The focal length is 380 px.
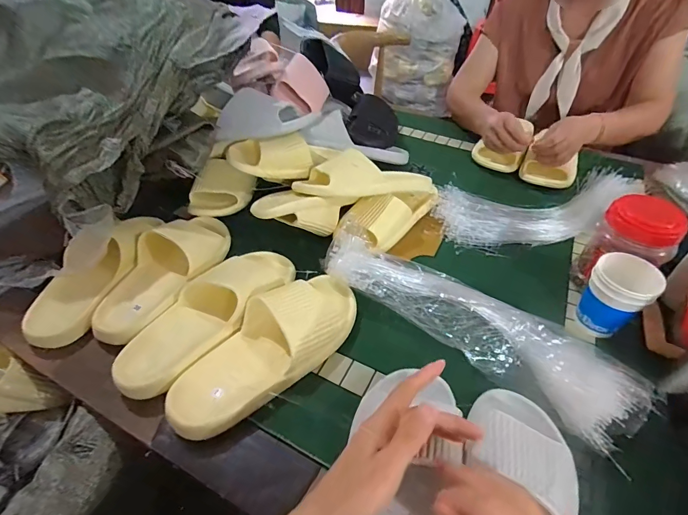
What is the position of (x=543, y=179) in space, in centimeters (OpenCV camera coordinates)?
(41.6, -16.2, 78.5)

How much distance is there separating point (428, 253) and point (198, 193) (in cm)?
41.8

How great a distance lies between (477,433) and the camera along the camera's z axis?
1.045 ft

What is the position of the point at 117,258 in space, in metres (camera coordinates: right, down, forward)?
(-0.331, 0.002, 0.553)

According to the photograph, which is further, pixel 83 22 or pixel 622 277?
pixel 83 22

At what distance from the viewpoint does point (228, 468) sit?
1.280ft

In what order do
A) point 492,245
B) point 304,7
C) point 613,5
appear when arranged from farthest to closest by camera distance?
point 304,7 → point 613,5 → point 492,245

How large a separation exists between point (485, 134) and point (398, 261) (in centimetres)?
44.3

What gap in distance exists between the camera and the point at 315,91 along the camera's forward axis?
813mm

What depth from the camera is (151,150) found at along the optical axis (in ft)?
1.99

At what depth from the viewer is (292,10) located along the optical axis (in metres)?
1.73

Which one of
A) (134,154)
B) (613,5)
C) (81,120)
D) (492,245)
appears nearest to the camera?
(81,120)

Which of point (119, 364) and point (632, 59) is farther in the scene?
point (632, 59)

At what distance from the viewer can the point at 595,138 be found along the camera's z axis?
0.79 metres

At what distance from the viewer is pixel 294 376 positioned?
1.460 ft

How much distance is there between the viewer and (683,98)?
107.9 centimetres

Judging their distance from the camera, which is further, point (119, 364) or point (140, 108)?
point (140, 108)

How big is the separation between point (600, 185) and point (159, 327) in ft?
2.81

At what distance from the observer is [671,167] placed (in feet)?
2.72

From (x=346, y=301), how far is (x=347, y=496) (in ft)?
0.90

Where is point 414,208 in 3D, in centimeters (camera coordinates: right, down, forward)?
(13.1, -9.1, 70.4)

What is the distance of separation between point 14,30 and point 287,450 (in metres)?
0.75

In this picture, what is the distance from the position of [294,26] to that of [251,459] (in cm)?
147.2
